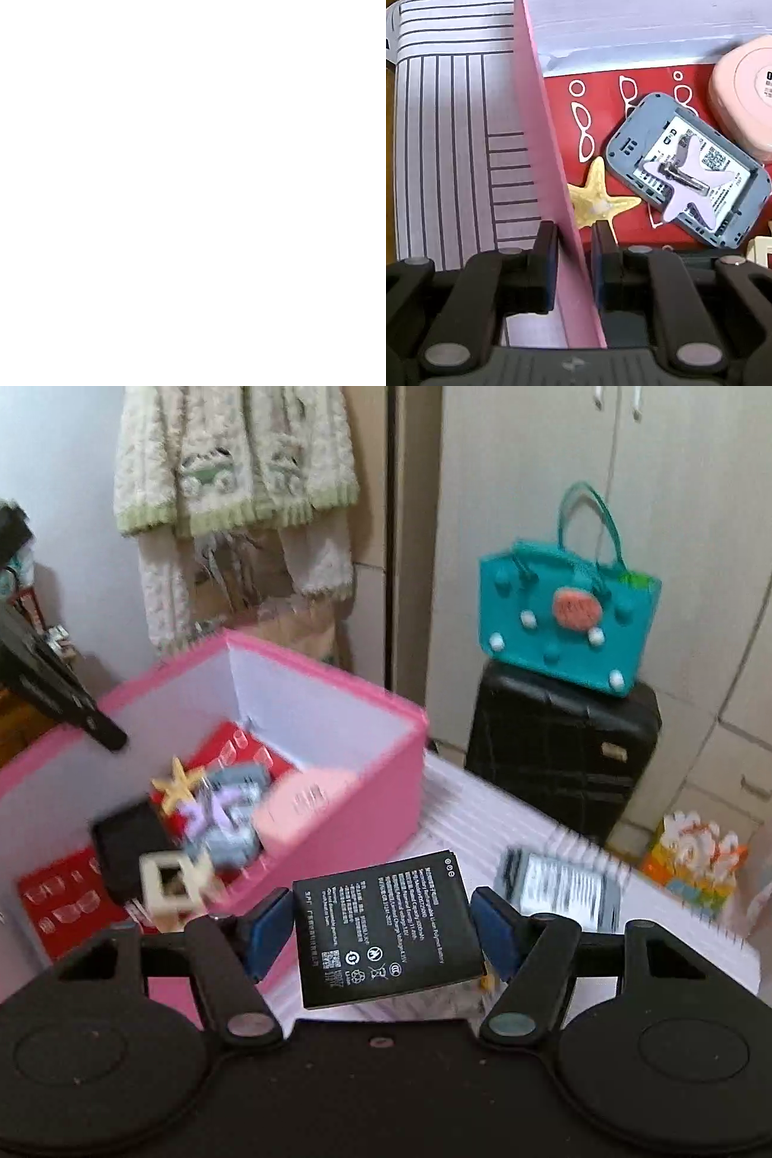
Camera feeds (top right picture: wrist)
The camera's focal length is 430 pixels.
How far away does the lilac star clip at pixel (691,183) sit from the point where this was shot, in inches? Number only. 9.2
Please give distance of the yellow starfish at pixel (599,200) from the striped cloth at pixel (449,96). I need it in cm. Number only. 11.8
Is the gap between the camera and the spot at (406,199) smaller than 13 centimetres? no
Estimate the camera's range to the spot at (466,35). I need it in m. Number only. 0.277
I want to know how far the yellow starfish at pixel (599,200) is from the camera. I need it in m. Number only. 0.237
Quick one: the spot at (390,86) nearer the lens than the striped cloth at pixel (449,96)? no
